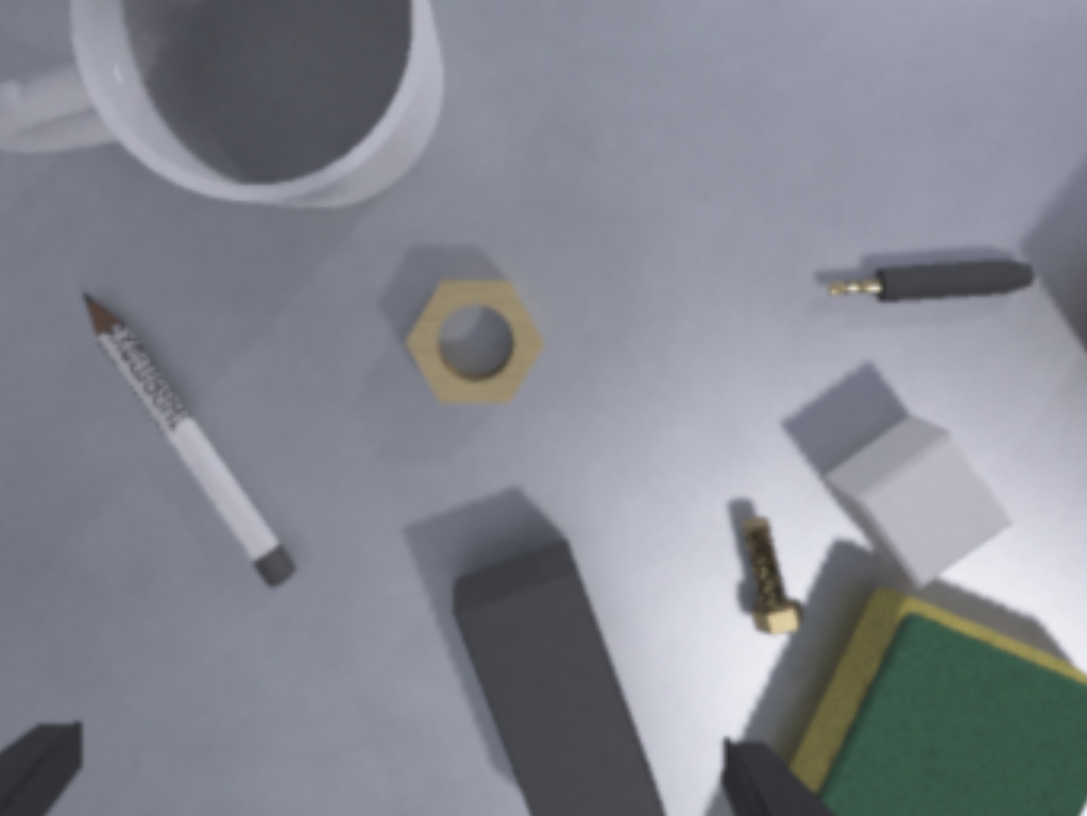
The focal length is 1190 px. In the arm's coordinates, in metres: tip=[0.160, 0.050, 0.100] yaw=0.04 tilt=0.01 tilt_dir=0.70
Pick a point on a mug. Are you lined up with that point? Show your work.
Mug: pixel (240, 30)
Going straight down, the gripper lands at: (442, 471)
Error right in the image ≈ -0.056 m
Error up in the image ≈ 0.119 m
Image right, in the arm's axes = (cos(yaw), sin(yaw)) = (cos(0.04), sin(0.04)) = (0.999, 0.040)
Image up, in the arm's axes = (-sin(yaw), cos(yaw)) = (-0.040, 0.999)
Move = error right · image right + error up · image up = -0.056 · (0.999, 0.040) + 0.119 · (-0.040, 0.999) = (-0.061, 0.117) m
Goal = tip + move = (0.160, 0.050) + (-0.061, 0.117) = (0.099, 0.167) m
Length of the move = √((-0.061)² + 0.117²) = 0.132 m
Lined up (within 0.02 m)? 0.132 ≥ 0.02, so no
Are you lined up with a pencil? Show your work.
Pencil: pixel (189, 444)
Going straight down, the gripper lands at: (442, 471)
Error right in the image ≈ -0.070 m
Error up in the image ≈ 0.008 m
Image right, in the arm's axes = (cos(yaw), sin(yaw)) = (cos(0.04), sin(0.04)) = (0.999, 0.040)
Image up, in the arm's axes = (-sin(yaw), cos(yaw)) = (-0.040, 0.999)
Move = error right · image right + error up · image up = -0.070 · (0.999, 0.040) + 0.008 · (-0.040, 0.999) = (-0.070, 0.005) m
Goal = tip + move = (0.160, 0.050) + (-0.070, 0.005) = (0.090, 0.055) m
Length of the move = √((-0.070)² + 0.005²) = 0.070 m
Lined up (within 0.02 m)? 0.070 ≥ 0.02, so no
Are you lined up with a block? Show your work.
Block: pixel (556, 702)
Going straight down, the gripper lands at: (442, 471)
Error right in the image ≈ 0.032 m
Error up in the image ≈ -0.055 m
Image right, in the arm's axes = (cos(yaw), sin(yaw)) = (cos(0.04), sin(0.04)) = (0.999, 0.040)
Image up, in the arm's axes = (-sin(yaw), cos(yaw)) = (-0.040, 0.999)
Move = error right · image right + error up · image up = 0.032 · (0.999, 0.040) + (-0.055) · (-0.040, 0.999) = (0.034, -0.054) m
Goal = tip + move = (0.160, 0.050) + (0.034, -0.054) = (0.194, -0.004) m
Length of the move = √(0.034² + (-0.054)²) = 0.064 m
Lined up (within 0.02 m)? 0.064 ≥ 0.02, so no
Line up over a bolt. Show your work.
Bolt: pixel (769, 581)
Going straight down, the gripper lands at: (442, 471)
Error right in the image ≈ 0.092 m
Error up in the image ≈ -0.028 m
Image right, in the arm's axes = (cos(yaw), sin(yaw)) = (cos(0.04), sin(0.04)) = (0.999, 0.040)
Image up, in the arm's axes = (-sin(yaw), cos(yaw)) = (-0.040, 0.999)
Move = error right · image right + error up · image up = 0.092 · (0.999, 0.040) + (-0.028) · (-0.040, 0.999) = (0.093, -0.024) m
Goal = tip + move = (0.160, 0.050) + (0.093, -0.024) = (0.253, 0.026) m
Length of the move = √(0.093² + (-0.024)²) = 0.096 m
Lined up before the move (within 0.02 m)? 0.096 ≥ 0.02, so no
